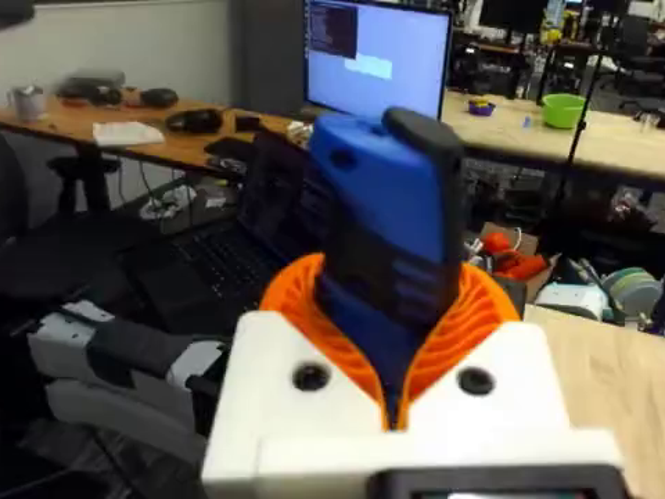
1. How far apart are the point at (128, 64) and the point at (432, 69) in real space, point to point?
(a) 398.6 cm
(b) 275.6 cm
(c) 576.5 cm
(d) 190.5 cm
d
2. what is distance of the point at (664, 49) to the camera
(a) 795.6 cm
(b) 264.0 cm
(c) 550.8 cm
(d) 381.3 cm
c
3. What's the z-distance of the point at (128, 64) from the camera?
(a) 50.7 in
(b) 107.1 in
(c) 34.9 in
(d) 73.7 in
b
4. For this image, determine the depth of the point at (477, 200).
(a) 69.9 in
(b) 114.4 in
b
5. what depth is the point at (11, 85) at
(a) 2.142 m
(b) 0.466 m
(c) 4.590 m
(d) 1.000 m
a
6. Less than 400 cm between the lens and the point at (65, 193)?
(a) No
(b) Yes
b
